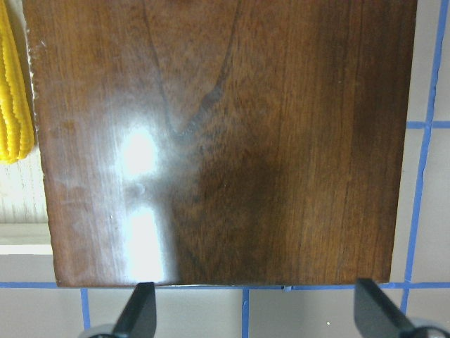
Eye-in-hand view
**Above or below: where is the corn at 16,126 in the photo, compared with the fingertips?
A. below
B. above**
B

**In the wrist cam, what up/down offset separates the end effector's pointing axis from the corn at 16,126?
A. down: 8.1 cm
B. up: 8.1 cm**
B

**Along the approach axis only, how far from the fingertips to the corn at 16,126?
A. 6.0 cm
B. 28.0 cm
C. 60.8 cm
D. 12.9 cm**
D

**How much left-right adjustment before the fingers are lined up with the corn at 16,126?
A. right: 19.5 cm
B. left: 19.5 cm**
B

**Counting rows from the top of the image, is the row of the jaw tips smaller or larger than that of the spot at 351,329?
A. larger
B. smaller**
B

